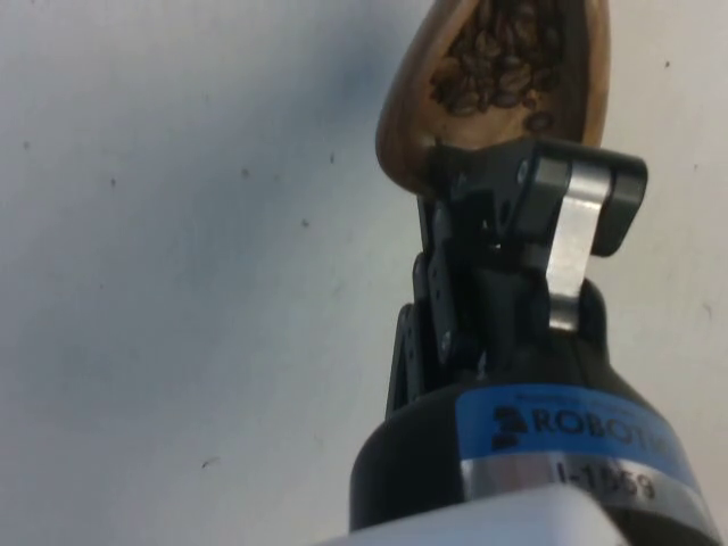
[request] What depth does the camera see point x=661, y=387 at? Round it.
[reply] 18 inches
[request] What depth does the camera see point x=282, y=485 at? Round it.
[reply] 20 inches
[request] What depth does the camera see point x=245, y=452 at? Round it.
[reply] 19 inches
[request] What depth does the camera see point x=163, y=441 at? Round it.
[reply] 19 inches
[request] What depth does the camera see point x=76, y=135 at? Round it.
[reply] 14 inches
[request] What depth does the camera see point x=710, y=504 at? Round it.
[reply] 22 inches
